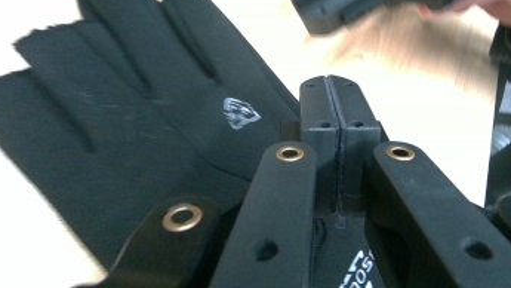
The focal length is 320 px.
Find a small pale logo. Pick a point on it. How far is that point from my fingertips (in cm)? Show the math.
Where the fingertips would meet: pixel (333, 115), depth: about 11.2 cm
Small pale logo: pixel (240, 113), depth: about 16.6 cm
Ahead = object depth - fingertip depth = 16.6 - 11.2 = 5.4 cm
Right of the fingertips: about -4.3 cm
Down from the fingertips: about 0.0 cm
Total distance = sqrt(ahead^2 + right^2 + down^2) = sqrt(5.4^2 + (-4.3)^2 + 0.0^2) = 6.9 cm
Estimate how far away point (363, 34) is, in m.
0.235
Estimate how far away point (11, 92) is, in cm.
12.7
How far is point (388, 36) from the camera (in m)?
0.248
